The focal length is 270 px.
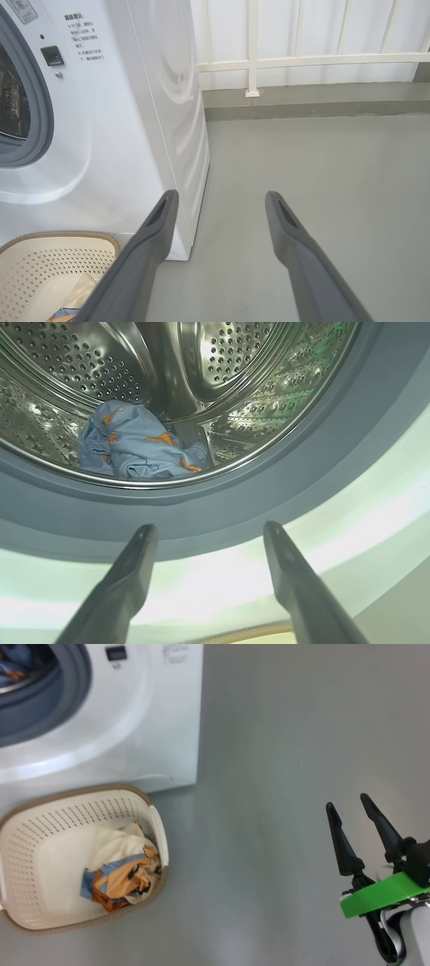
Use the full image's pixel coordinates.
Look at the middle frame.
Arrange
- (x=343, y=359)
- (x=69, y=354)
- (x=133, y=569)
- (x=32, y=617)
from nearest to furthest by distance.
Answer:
(x=133, y=569)
(x=343, y=359)
(x=32, y=617)
(x=69, y=354)

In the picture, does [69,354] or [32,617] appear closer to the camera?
[32,617]

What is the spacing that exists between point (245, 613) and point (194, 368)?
400 mm

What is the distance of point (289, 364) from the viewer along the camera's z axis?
41.4cm

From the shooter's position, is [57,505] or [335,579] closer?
[57,505]

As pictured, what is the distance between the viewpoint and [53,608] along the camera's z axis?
21.6 cm

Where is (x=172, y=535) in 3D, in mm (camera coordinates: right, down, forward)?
(-31, 37, 192)

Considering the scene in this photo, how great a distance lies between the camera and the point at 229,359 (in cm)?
47.7

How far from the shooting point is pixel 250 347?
1.524 ft

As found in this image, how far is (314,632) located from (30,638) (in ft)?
0.83

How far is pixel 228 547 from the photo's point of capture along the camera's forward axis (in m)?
0.21

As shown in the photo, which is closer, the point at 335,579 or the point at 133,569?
the point at 133,569

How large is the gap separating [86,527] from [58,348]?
1.185 feet

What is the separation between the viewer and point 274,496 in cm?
18.8

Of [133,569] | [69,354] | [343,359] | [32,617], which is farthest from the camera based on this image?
[69,354]

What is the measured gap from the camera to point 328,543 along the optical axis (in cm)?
22.5

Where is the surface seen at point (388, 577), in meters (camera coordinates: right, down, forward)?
(0.188, 0.103, 0.286)

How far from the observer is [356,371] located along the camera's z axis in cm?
15.2

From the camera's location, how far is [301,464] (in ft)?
0.61

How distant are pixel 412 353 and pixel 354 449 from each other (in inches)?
2.18

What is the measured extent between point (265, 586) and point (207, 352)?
391 millimetres

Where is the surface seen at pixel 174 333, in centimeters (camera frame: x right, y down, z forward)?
(-6.7, -24.4, 43.4)

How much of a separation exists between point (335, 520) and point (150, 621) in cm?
18.3
